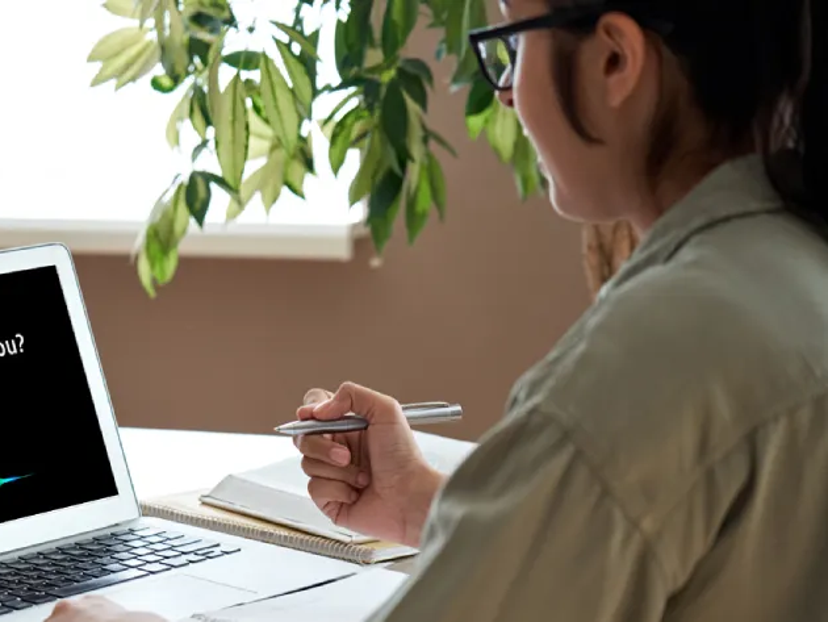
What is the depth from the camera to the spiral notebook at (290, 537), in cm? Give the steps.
Edges: (151, 497), (409, 557)
Actual size across the line of sight ~ 22.3 cm
Size in the image = sqrt((409 - 151)**2 + (557 - 497)**2) = 265 px
Focal length ~ 3040 px
Depth = focal length * actual size / size in the image = 3040 * 22.3 / 265 = 255.8 cm
